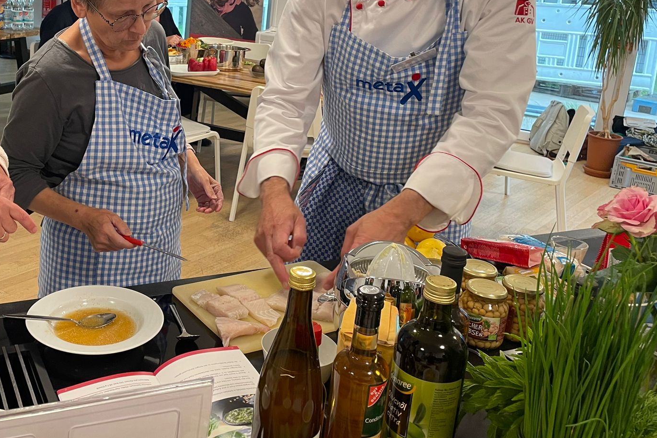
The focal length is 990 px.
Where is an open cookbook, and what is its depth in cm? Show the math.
Location: (196, 368)
Opposite edges: (59, 389), (252, 401)
Size in pixels = sqrt((252 - 59)^2 + (401 - 389)^2) = 193 px
Physical size ≈ 28.1 cm
Depth = focal length * physical size / size in pixels = 990 * 28.1 / 193 = 144.1 cm
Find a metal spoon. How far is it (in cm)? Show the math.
Location: (83, 322)
Opposite edges: (4, 316), (114, 319)
Size in pixels = sqrt((114 - 4)^2 + (319 - 316)^2) = 110 px
Physical size ≈ 18.0 cm
Depth = focal length * physical size / size in pixels = 990 * 18.0 / 110 = 162.0 cm
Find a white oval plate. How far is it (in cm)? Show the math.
Location: (102, 300)
Opposite edges: (27, 321), (162, 315)
Size in pixels = sqrt((162 - 27)^2 + (321 - 315)^2) = 135 px
Physical size ≈ 22.6 cm
Depth = focal length * physical size / size in pixels = 990 * 22.6 / 135 = 165.7 cm
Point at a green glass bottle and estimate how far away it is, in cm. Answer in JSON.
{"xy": [425, 386], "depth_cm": 121.3}
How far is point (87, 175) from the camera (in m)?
2.033
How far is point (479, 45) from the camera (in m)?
1.946
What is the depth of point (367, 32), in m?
2.037
